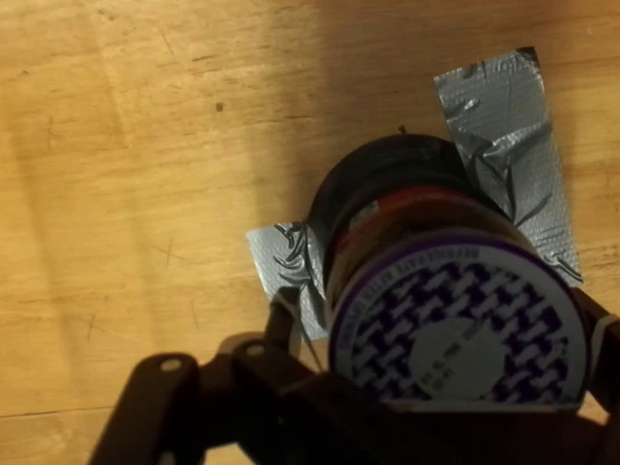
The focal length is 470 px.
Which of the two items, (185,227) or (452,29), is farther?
(185,227)

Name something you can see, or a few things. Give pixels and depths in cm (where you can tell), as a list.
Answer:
- cup (463, 310): 11.4 cm
- thin pale rubber band (599, 330)

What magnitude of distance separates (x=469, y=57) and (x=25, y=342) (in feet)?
0.956

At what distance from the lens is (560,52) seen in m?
0.217

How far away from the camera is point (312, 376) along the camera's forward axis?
0.098 m

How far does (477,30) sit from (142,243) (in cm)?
20.3

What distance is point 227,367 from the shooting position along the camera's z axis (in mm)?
115

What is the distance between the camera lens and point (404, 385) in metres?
0.121

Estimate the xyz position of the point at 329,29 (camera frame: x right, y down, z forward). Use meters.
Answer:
(0.010, -0.097, 0.227)

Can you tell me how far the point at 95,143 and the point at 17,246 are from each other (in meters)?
0.076

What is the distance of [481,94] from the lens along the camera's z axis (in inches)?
8.88

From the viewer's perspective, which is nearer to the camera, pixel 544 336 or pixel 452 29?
pixel 544 336

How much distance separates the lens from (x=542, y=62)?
21.9 centimetres

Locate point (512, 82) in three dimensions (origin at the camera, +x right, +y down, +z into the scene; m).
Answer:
(0.097, -0.072, 0.223)

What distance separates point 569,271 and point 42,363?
30.4 cm

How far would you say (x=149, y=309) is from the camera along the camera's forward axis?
0.274 metres

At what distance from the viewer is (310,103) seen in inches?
9.30

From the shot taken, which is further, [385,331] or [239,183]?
[239,183]
